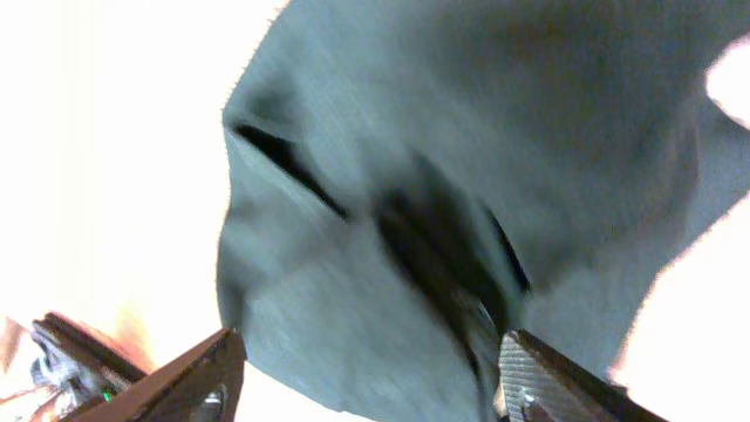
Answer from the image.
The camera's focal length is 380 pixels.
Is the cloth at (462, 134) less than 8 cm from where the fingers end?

no

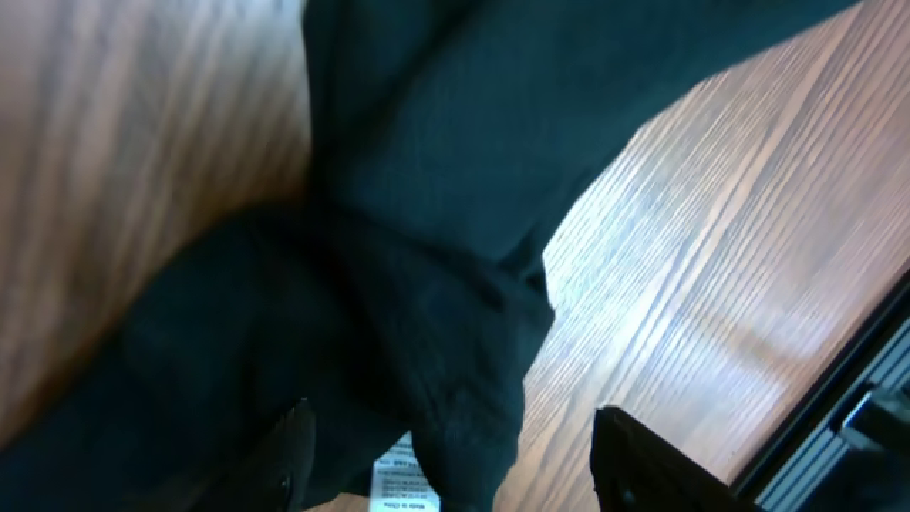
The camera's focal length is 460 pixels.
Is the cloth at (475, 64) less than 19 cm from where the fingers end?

yes

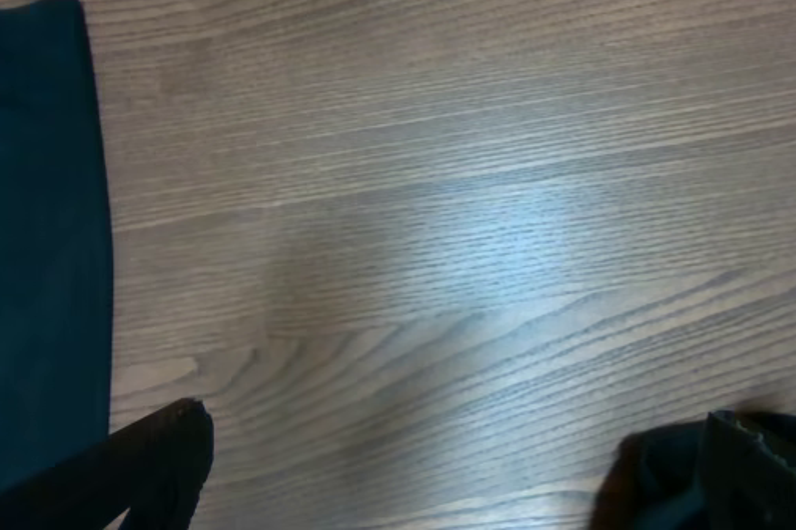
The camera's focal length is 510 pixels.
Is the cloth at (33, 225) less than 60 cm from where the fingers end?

yes

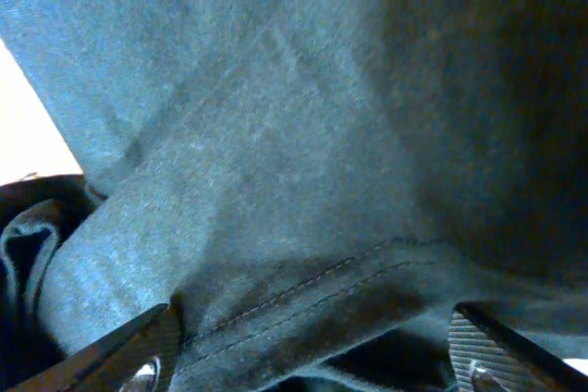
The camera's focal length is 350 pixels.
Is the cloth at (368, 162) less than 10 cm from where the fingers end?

yes

